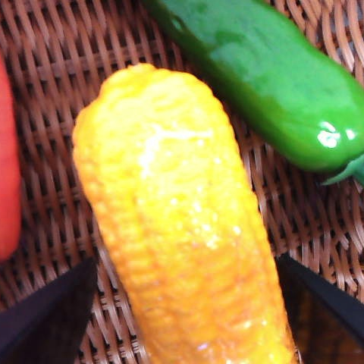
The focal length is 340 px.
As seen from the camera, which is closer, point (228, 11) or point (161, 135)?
point (161, 135)

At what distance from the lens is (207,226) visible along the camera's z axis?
89 mm

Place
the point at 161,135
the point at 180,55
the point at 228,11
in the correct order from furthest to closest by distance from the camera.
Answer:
the point at 180,55, the point at 228,11, the point at 161,135

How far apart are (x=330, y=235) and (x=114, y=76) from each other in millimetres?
105

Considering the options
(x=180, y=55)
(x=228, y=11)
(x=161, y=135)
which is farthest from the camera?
(x=180, y=55)

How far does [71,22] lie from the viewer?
0.132 m

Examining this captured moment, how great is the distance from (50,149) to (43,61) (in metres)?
0.033

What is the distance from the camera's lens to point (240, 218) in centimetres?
9.2

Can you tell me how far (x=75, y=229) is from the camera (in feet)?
0.452

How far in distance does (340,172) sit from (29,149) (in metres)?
0.113

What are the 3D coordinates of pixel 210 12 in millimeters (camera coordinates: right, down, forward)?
(9, -55, 111)

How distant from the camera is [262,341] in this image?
9.5cm

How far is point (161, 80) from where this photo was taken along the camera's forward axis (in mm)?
89

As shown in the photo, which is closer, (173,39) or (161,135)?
(161,135)

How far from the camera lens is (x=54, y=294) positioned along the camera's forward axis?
0.310 feet

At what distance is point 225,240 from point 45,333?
51 mm

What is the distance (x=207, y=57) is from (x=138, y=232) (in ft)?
0.208

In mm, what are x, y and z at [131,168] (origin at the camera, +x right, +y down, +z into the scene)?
(-13, -4, 87)

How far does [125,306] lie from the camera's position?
141mm

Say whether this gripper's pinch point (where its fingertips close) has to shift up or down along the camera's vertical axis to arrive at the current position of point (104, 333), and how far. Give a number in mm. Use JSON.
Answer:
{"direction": "down", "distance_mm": 31}

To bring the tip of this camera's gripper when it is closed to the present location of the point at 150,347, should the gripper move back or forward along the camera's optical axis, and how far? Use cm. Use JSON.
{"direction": "back", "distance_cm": 2.1}

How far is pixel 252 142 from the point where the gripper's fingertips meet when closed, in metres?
0.054

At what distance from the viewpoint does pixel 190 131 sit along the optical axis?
3.46 inches

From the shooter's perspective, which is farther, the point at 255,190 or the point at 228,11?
the point at 255,190

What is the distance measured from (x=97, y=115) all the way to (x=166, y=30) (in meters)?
0.051

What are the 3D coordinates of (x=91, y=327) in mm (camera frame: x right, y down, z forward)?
(-36, 58, 140)

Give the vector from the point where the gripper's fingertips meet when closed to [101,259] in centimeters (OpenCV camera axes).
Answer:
(-3.6, 0.1, 1.6)
